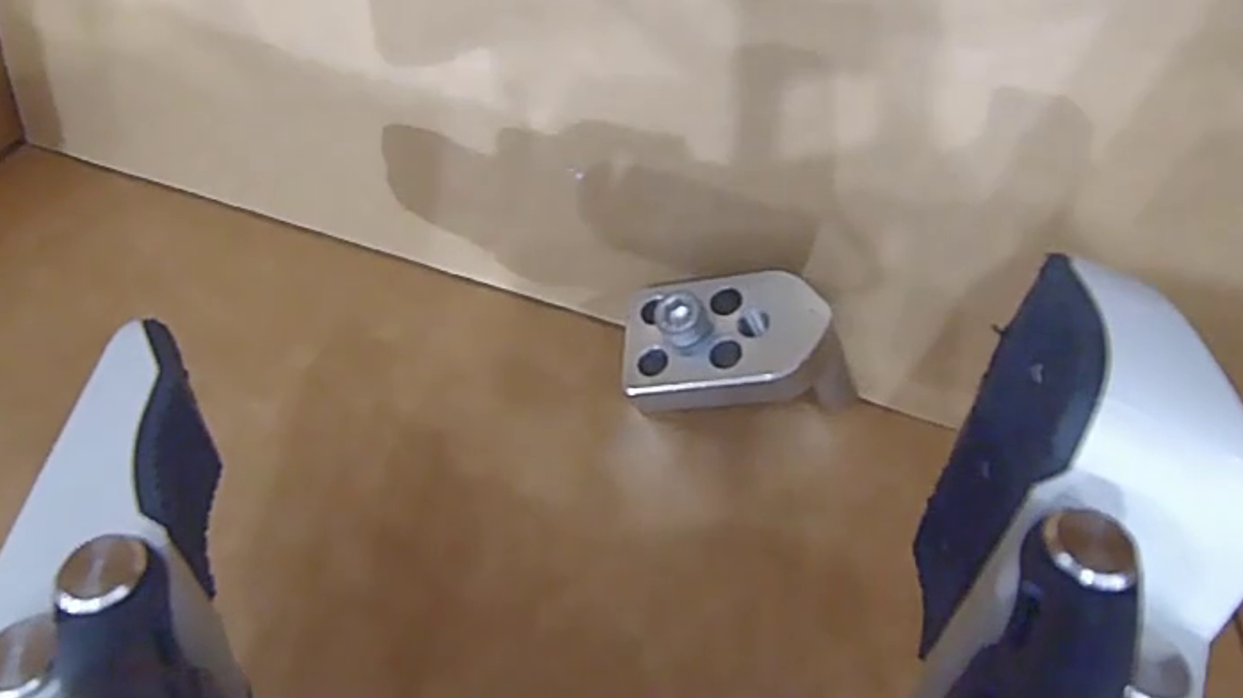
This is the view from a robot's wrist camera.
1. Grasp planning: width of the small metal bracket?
Roughly 0.026m.
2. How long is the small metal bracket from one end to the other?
Roughly 0.043m.
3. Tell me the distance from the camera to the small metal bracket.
Roughly 0.169m.
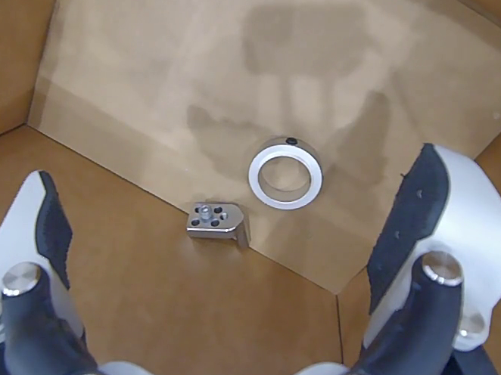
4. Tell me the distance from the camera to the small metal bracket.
Roughly 0.268m.
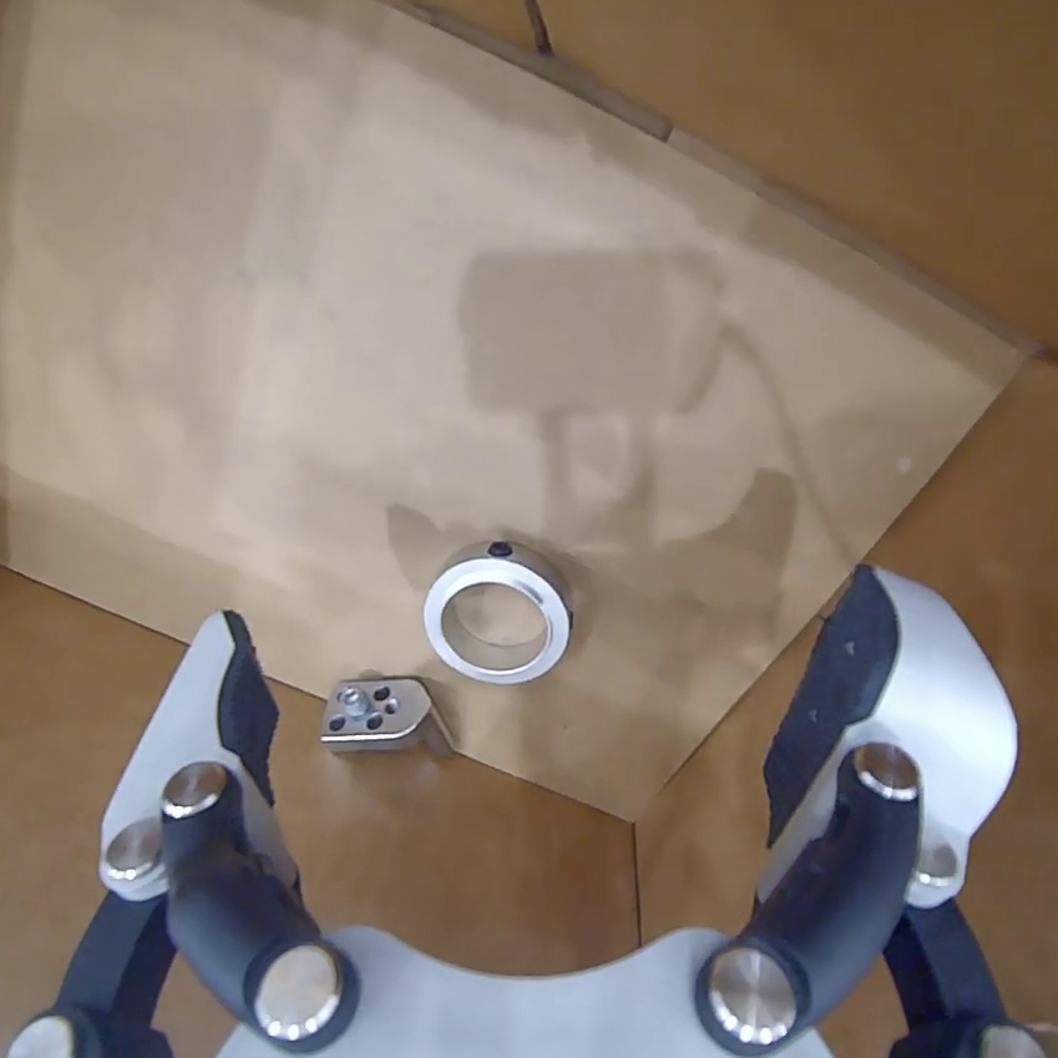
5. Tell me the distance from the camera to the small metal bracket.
Roughly 0.223m.
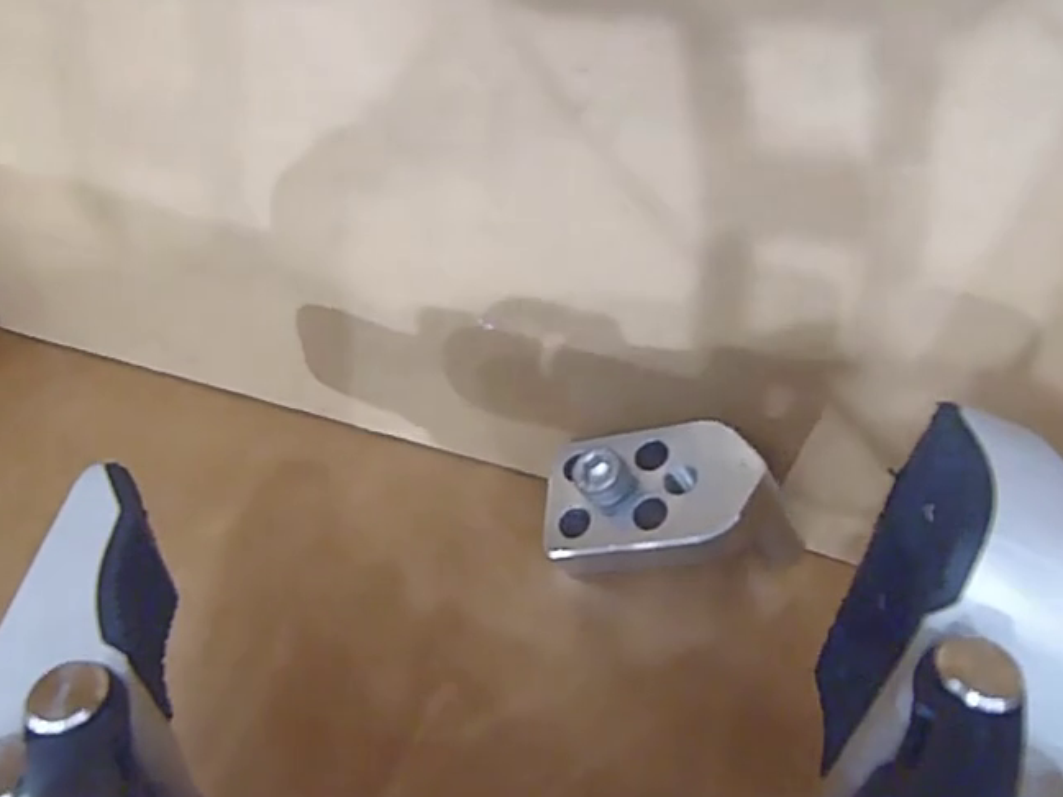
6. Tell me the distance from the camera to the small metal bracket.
Roughly 0.144m.
